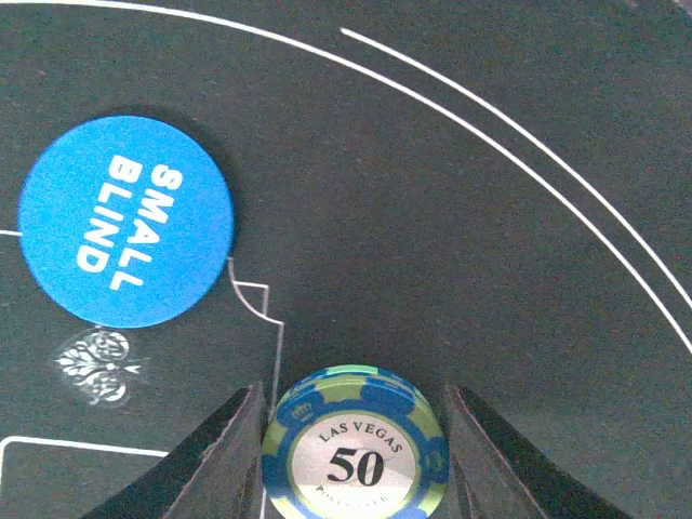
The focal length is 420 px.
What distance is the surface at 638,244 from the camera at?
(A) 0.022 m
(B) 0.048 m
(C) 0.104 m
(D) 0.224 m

C

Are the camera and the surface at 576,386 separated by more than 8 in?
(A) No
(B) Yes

A

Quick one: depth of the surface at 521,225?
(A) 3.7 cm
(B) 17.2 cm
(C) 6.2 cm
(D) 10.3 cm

D

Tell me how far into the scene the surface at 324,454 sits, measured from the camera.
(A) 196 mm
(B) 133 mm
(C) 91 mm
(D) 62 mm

C

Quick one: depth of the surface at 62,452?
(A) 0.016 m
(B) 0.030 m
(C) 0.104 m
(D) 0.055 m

C

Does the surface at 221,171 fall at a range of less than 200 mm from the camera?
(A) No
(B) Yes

B

